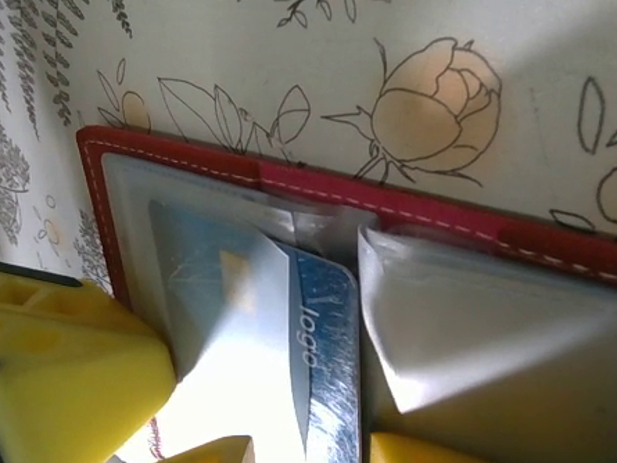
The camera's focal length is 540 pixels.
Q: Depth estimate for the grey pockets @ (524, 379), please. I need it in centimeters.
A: 7.0
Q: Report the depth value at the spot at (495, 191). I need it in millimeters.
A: 67
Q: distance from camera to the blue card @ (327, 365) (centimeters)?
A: 9.5
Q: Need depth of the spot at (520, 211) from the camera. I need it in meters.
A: 0.066
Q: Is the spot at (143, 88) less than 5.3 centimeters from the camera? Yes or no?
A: no
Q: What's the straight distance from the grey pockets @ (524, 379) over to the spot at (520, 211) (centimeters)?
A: 2.2
